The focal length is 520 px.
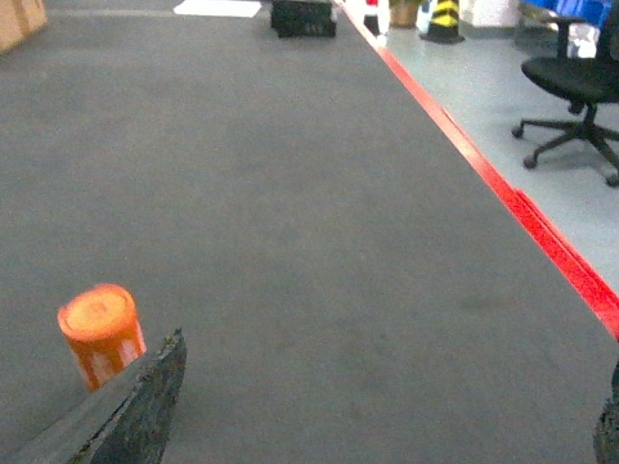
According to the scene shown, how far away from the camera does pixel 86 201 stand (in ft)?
1.960

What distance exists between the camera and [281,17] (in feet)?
3.786

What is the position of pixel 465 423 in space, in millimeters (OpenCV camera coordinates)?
(111, 137, 361)

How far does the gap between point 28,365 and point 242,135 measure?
44.8cm

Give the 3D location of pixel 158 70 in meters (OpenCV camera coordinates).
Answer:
(-0.283, -0.306, 0.992)

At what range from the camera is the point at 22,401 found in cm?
37.3

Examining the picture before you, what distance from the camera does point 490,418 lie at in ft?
1.197

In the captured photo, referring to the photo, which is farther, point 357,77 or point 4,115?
point 357,77

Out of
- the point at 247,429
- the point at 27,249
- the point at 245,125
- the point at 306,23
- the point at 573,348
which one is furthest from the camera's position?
the point at 306,23

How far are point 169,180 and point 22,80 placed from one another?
0.487 meters

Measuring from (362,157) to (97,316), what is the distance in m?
0.461

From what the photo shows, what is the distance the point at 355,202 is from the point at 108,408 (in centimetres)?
54.0

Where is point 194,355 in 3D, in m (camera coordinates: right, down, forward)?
(-0.089, 0.097, 0.409)

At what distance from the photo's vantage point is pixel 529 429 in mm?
360

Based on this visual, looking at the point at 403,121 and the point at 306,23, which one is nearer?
the point at 403,121

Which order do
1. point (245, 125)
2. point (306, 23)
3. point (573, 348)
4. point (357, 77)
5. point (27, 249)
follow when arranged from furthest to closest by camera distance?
point (306, 23)
point (357, 77)
point (245, 125)
point (27, 249)
point (573, 348)

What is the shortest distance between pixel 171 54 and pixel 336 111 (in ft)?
1.407

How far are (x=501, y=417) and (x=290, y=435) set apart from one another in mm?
152

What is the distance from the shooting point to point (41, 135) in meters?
0.745

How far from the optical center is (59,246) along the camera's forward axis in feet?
1.719

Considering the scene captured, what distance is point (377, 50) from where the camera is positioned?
112.8cm

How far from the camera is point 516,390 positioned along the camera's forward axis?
38.6cm

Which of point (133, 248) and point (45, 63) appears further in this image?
point (45, 63)
